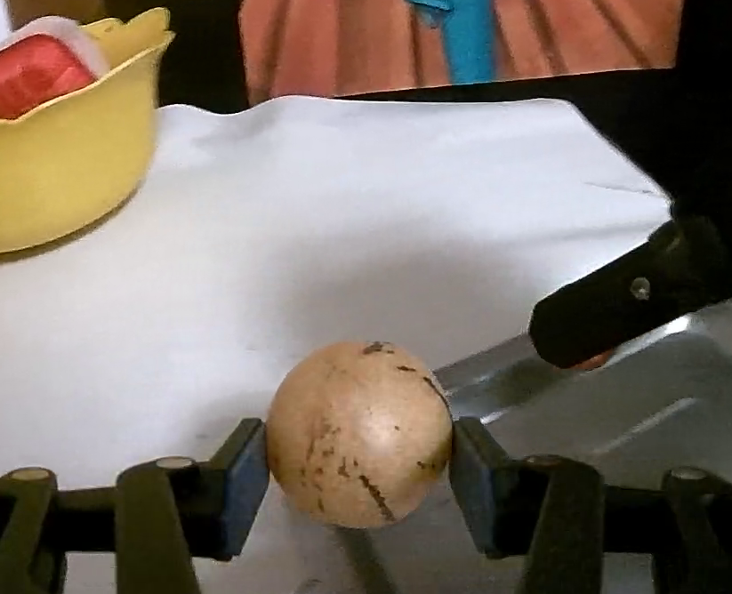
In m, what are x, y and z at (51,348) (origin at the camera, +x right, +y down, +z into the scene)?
(-0.148, 0.025, 0.286)

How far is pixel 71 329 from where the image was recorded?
0.296 m

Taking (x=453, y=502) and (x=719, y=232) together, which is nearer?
(x=719, y=232)

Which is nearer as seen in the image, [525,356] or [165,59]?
[525,356]

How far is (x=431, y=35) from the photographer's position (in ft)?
2.393

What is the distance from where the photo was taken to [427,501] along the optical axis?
0.211 metres

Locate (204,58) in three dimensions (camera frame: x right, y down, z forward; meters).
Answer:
(-0.181, -0.267, 0.691)

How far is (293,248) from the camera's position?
342 millimetres

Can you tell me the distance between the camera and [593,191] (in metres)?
0.376

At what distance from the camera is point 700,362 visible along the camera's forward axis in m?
0.243

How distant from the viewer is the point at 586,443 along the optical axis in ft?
0.727

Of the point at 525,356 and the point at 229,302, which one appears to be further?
the point at 229,302

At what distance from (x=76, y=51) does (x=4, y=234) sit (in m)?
0.107

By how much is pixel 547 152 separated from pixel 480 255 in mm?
135

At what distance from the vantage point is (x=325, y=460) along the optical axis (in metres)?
0.140

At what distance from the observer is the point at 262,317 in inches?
11.75

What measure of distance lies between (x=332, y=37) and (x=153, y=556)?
0.715 meters

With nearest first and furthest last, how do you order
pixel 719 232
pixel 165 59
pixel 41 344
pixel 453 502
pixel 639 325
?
pixel 719 232
pixel 639 325
pixel 453 502
pixel 41 344
pixel 165 59

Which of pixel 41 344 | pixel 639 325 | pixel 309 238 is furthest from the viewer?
pixel 309 238

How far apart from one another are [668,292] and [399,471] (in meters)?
0.069

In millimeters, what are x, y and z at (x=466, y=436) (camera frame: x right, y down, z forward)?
(22, 30, 141)

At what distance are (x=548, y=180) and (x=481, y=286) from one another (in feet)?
0.397

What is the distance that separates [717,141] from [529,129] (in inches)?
25.50
